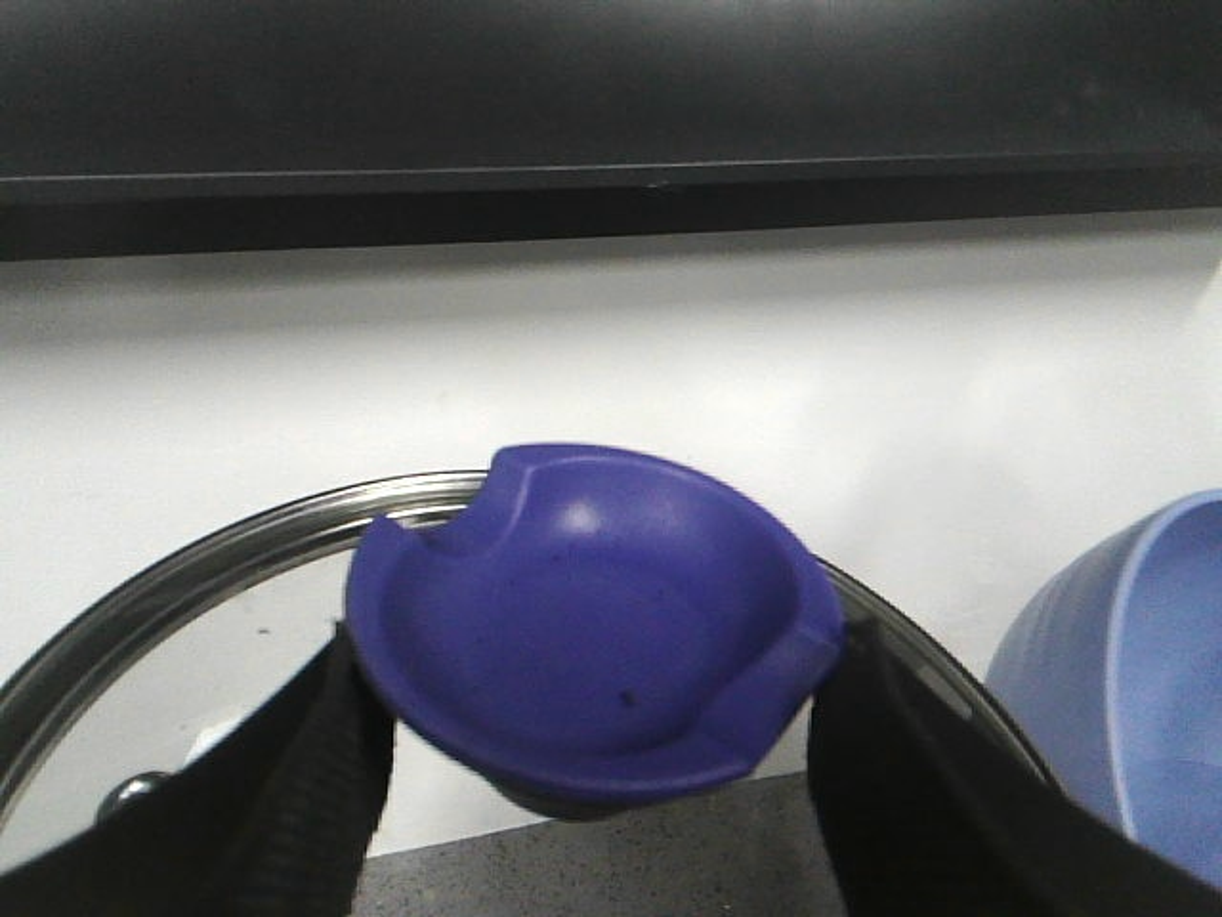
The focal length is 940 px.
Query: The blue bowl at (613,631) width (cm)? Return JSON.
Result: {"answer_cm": 5}
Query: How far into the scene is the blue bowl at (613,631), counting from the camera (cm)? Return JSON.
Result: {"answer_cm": 12}
